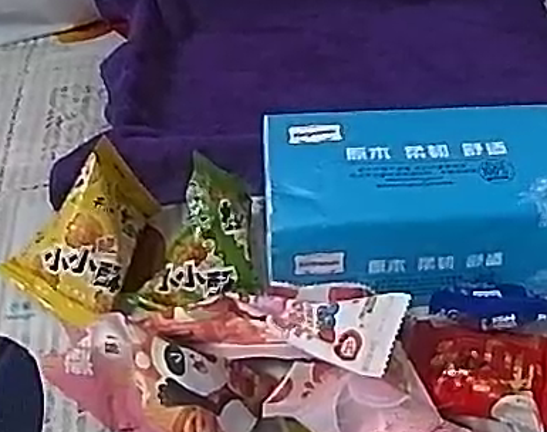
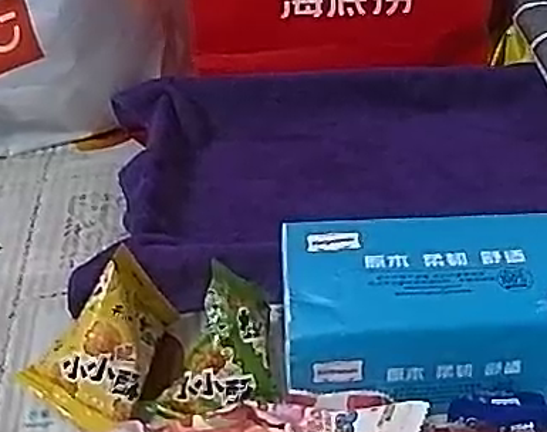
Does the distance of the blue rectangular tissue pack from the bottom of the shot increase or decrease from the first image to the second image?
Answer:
decrease
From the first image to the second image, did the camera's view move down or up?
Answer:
up
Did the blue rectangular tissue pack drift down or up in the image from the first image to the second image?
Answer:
down
